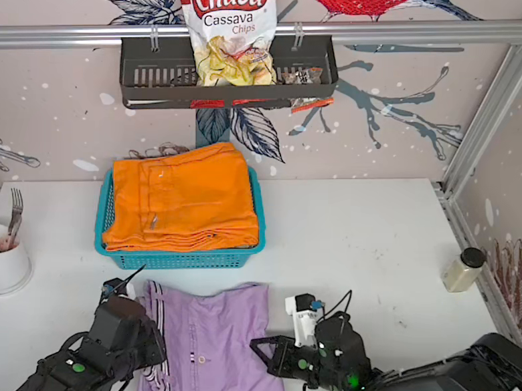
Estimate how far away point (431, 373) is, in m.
0.570
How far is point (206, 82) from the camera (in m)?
0.882
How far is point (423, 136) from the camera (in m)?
1.201
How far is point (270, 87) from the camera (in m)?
0.898
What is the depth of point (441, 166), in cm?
124.4
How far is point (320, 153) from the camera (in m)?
1.231
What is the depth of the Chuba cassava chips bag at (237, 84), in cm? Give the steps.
Physical size ≈ 13.9 cm
Endpoints: (199, 85), (275, 83)
Size in the image = √((275 - 199)² + (85 - 83)²) = 76 px
Focal length ≈ 490 px
Depth = focal length × physical size / size in the image = 490 × 13.9 / 76 = 89.6 cm
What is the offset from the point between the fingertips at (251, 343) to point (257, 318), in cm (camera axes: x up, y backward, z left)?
4.3, -1.8, -1.2
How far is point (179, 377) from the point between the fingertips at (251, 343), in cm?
15.1
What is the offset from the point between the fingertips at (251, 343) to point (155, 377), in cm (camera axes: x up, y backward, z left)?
-3.2, 10.5, 17.2
